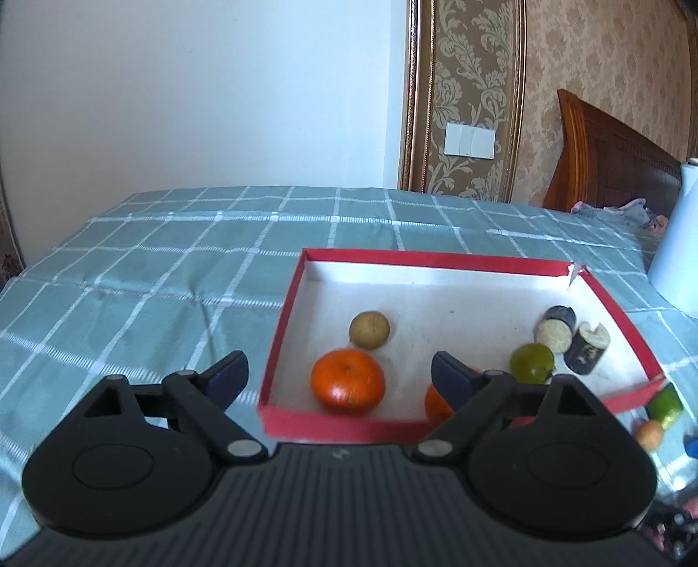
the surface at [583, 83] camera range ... 32.2 inches.
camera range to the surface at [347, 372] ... 7.1 inches.
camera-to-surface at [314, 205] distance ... 20.7 inches.
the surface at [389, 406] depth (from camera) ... 7.7 inches.
